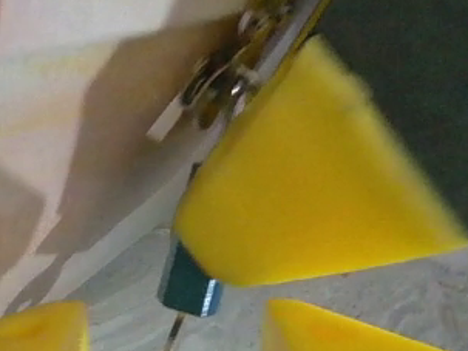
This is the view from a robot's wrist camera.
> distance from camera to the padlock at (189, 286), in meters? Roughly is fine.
About 0.10 m.
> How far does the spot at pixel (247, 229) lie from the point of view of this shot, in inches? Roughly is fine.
About 4 in.
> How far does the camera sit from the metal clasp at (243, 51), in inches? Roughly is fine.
About 4 in.
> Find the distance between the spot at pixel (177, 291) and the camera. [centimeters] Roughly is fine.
About 10 cm.
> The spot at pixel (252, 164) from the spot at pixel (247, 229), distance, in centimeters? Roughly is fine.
About 1 cm.
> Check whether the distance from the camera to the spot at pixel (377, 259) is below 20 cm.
Yes.
